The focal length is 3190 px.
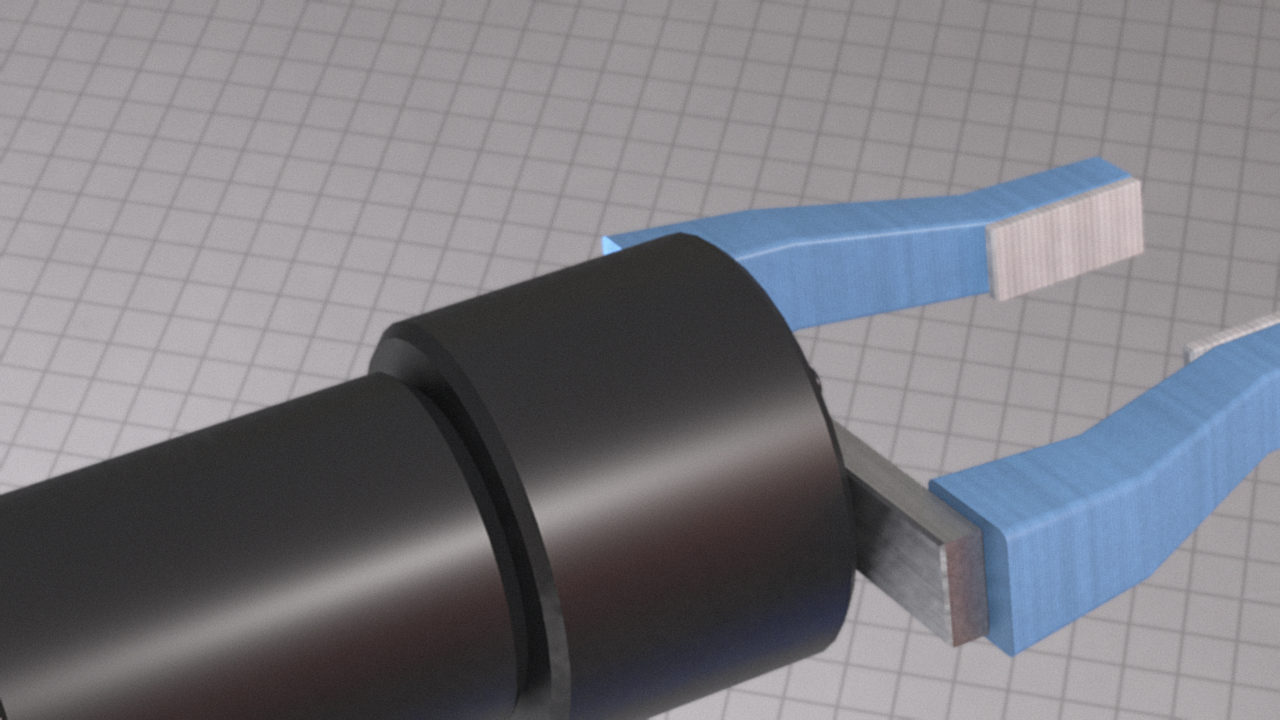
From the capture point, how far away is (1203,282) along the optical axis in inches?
38.08

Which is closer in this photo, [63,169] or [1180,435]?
[1180,435]

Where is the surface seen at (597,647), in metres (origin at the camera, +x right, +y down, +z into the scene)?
(-0.005, 0.034, 0.381)

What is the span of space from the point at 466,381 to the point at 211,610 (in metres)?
0.042

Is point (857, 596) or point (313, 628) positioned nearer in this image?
point (313, 628)

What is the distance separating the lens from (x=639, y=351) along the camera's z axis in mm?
387

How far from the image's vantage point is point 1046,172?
467mm

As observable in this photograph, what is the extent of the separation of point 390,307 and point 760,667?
0.571 meters

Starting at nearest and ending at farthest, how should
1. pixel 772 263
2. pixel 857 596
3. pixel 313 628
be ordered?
pixel 313 628 < pixel 772 263 < pixel 857 596

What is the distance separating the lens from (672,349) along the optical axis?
0.388 m

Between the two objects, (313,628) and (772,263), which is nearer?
(313,628)

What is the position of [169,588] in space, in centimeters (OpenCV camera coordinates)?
(-5.4, 2.6, 36.6)

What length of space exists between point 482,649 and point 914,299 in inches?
4.22

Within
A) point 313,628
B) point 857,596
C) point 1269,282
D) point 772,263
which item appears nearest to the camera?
point 313,628

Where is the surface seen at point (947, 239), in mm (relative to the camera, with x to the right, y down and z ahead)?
(44, -17, 455)

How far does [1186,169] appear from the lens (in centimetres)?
100.1

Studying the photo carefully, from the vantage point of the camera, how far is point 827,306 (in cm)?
45.8

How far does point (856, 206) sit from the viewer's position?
46.2cm

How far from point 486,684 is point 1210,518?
21.70 inches

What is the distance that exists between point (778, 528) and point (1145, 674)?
0.498 meters

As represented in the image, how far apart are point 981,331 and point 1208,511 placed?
0.557 metres

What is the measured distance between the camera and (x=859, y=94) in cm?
102.6

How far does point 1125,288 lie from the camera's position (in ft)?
3.169
